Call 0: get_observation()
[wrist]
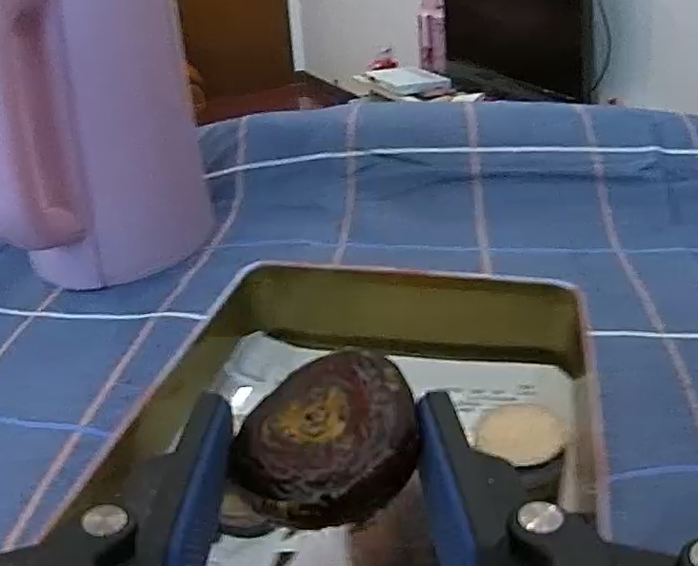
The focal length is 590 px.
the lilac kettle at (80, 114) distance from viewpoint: 295 millimetres.
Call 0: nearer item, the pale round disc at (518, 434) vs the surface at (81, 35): The pale round disc at (518, 434).
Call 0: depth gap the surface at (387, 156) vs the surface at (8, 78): 181 millimetres.
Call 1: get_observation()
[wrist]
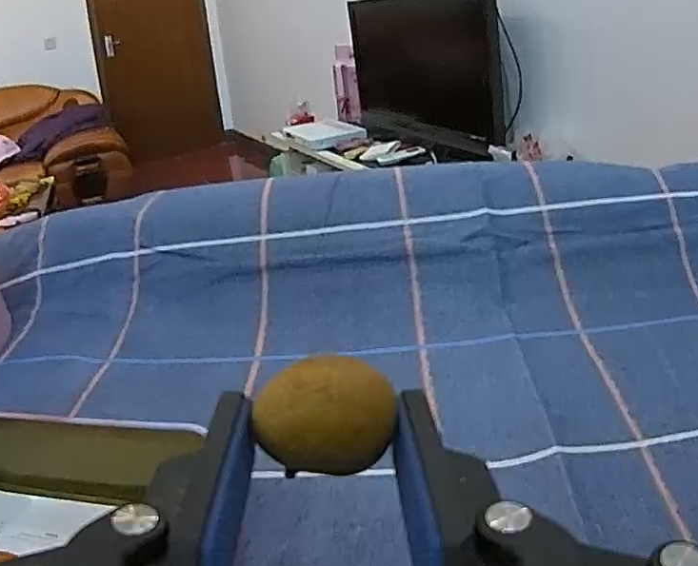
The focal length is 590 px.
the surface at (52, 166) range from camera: 2792 millimetres.
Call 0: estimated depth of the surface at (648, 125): 392 millimetres.
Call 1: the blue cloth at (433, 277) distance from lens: 343 millimetres.
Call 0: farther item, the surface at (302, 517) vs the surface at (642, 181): The surface at (642, 181).
